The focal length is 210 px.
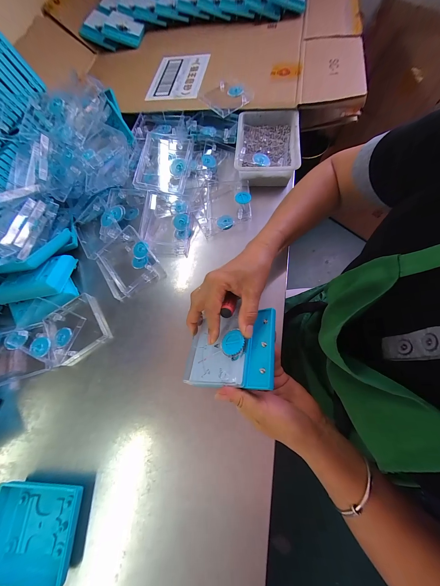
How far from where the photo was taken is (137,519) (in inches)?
10.61

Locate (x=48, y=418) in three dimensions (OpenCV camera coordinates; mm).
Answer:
(-264, 193, 327)

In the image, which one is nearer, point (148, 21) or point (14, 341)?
point (14, 341)

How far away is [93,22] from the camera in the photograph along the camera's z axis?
1.952 feet

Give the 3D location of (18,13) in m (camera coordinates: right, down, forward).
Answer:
(-0.812, -1.125, 0.855)

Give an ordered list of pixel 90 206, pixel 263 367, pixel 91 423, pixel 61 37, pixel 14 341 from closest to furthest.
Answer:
pixel 263 367 → pixel 91 423 → pixel 14 341 → pixel 90 206 → pixel 61 37

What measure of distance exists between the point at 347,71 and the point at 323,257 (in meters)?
0.799

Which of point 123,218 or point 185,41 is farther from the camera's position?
point 185,41

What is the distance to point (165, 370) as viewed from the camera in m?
0.338

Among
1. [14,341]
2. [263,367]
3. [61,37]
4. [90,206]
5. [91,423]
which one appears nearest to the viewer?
[263,367]

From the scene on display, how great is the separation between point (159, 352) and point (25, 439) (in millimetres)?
232

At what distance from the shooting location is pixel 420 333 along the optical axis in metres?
0.185

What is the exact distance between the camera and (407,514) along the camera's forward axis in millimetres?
211

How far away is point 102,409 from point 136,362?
8.0cm

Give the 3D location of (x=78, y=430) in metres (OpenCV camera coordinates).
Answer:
(-0.210, 0.205, 0.316)

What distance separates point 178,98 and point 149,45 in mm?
270

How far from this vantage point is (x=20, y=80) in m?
0.429

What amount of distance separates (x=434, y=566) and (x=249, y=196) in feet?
1.648

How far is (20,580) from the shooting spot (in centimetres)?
24.8

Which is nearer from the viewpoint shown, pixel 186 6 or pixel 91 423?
pixel 91 423

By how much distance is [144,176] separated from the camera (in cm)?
43.9

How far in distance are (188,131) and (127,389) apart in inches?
20.72

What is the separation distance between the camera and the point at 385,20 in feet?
2.715
